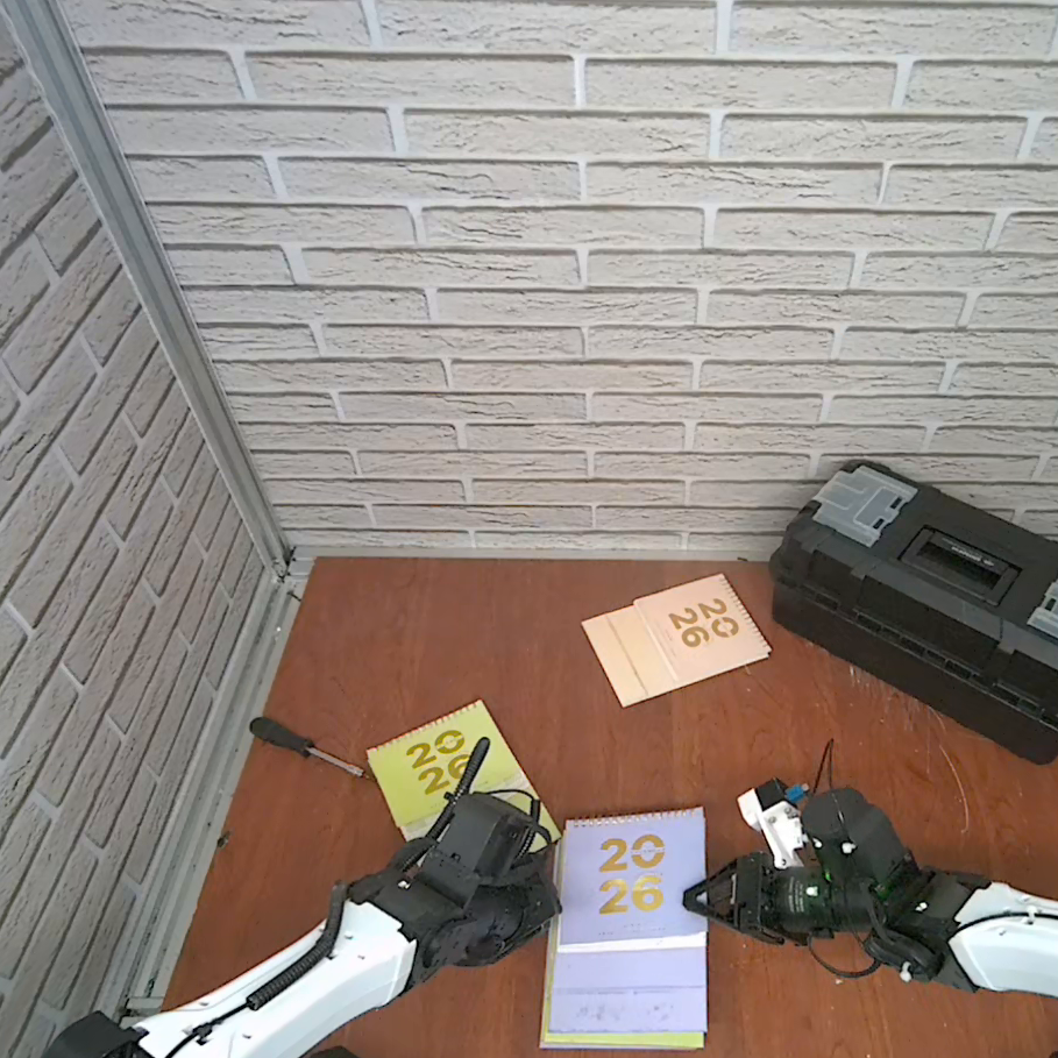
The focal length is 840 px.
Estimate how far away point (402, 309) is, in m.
0.982
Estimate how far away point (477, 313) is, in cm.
98.7
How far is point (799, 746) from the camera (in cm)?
103.4
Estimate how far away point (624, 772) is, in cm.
101.5
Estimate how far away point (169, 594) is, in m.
0.991
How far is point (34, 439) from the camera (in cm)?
76.1
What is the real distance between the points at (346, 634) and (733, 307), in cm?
65.5
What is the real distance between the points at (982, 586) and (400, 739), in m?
0.711
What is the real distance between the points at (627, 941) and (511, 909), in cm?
13.6
